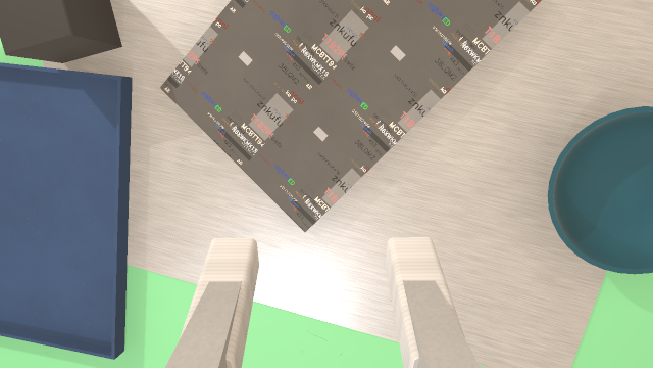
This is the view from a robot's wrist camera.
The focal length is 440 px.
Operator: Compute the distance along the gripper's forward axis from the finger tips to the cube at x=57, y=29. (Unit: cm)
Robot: ~19.1 cm.
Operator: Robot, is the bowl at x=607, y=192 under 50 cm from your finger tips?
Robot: Yes.
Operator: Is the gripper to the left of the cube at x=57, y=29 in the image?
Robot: No.
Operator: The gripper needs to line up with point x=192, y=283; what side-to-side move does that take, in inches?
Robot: Left by 3.8 in.
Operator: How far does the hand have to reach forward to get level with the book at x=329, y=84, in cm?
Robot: ~19.0 cm.
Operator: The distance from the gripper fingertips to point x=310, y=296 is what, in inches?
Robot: ~8.7 in.
